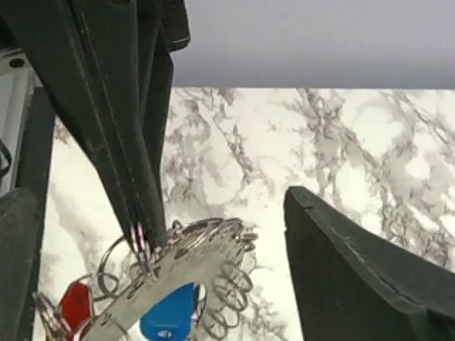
What's the spacing between the jaw tips and the blue key? Round it. Answer in a sentence. Distance from the claw tips to the blue key is estimated at 0.07 m.
